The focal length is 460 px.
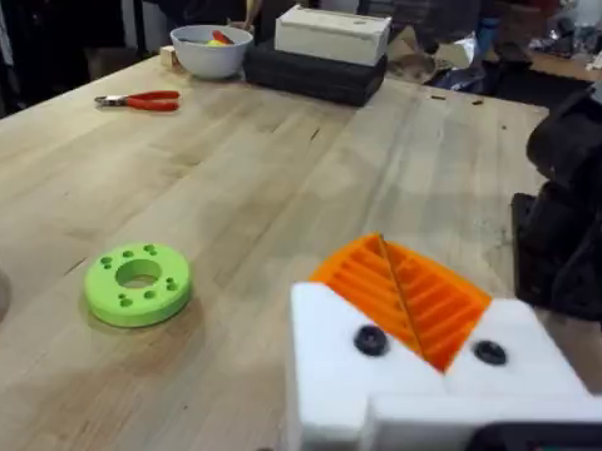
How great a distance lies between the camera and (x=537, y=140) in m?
0.426

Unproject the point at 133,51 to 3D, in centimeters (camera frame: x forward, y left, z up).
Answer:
(239.3, 89.4, 92.7)

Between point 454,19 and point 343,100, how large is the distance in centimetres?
136.1

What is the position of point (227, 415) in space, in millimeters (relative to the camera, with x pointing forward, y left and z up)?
(304, 50, -128)

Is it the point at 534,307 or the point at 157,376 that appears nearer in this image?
the point at 157,376

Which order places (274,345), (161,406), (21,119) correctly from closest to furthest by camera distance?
(161,406), (274,345), (21,119)

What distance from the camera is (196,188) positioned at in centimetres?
53.5

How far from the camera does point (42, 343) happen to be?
33.4cm

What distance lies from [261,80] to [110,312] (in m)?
0.603

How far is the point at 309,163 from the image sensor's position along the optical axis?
2.021 ft

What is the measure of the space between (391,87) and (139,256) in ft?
2.237

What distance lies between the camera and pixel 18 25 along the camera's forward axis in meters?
2.406

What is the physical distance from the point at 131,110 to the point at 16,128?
164mm

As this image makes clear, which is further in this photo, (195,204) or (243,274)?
(195,204)

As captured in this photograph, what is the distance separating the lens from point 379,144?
2.252ft

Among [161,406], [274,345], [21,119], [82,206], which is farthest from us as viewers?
[21,119]

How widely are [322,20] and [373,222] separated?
0.465 meters

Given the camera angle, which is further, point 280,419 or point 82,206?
point 82,206

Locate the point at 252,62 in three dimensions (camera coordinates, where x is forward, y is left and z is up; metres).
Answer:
(0.827, 0.088, 0.297)

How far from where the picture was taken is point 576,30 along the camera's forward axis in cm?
170.1

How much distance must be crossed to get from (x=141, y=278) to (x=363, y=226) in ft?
0.789

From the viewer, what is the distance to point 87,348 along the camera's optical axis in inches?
13.15

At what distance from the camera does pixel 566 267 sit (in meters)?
0.418
